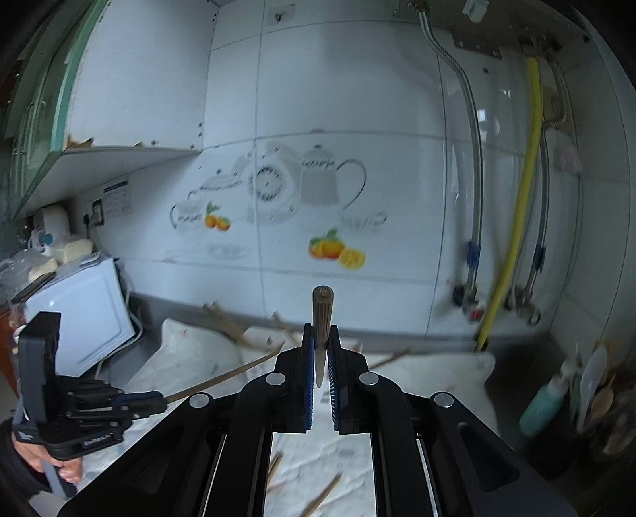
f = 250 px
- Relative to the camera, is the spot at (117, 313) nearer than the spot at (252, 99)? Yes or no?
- no
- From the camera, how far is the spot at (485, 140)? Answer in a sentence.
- The spot at (485, 140) appears at a camera distance of 295 mm.
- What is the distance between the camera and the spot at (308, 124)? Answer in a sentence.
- The scene depth at the spot at (308, 124) is 361 mm.
